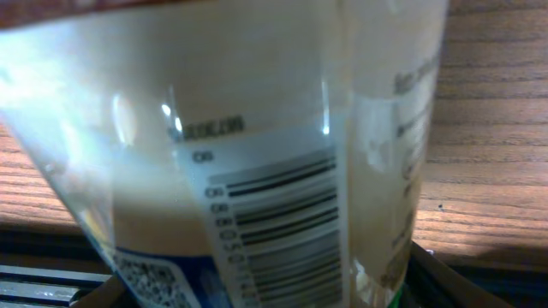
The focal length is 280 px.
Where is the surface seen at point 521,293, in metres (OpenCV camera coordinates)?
(0.101, 0.057, 0.112)

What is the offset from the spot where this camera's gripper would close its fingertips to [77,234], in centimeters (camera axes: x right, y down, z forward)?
(-9.8, 0.7, 4.4)

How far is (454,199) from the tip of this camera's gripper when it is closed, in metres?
0.070

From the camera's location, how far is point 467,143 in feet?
0.296

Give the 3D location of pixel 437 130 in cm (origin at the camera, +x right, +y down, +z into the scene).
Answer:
(5.4, -0.7, 8.9)

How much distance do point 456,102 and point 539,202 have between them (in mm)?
54

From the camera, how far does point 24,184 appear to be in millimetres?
125

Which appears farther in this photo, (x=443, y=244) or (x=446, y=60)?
(x=443, y=244)

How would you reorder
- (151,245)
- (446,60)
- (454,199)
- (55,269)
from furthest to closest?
(55,269), (454,199), (446,60), (151,245)

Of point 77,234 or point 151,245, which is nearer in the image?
point 151,245

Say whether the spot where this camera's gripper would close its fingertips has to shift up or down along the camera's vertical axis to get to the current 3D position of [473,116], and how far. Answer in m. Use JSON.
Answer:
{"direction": "up", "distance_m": 0.046}

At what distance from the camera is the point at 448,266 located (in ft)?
0.228

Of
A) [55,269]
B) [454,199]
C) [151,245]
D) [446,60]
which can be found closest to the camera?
[151,245]

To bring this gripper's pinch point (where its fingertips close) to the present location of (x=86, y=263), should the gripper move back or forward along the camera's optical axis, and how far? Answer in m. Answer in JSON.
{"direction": "forward", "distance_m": 0.036}

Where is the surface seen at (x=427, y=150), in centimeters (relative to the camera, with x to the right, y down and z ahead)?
(5.3, -0.1, 9.3)

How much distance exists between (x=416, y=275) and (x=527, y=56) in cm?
6.9

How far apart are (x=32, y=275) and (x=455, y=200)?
0.625 ft

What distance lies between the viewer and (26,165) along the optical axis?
0.119 m

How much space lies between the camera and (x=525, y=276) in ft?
0.378

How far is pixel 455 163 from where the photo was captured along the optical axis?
0.095 m

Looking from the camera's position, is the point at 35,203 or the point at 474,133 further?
the point at 35,203

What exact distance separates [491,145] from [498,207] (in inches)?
1.11

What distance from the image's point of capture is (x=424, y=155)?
93 millimetres

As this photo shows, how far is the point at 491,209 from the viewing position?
0.102 meters

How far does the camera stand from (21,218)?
0.138m

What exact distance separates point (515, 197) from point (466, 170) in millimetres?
22
